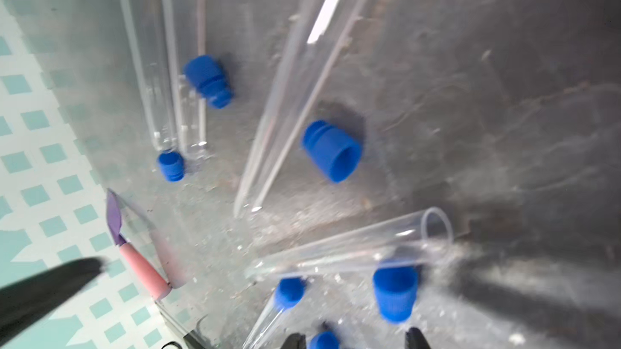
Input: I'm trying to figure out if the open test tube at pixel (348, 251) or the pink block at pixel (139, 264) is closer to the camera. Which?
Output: The open test tube
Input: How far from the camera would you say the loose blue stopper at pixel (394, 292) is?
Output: 103 mm
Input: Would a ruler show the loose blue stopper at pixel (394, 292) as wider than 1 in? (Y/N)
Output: N
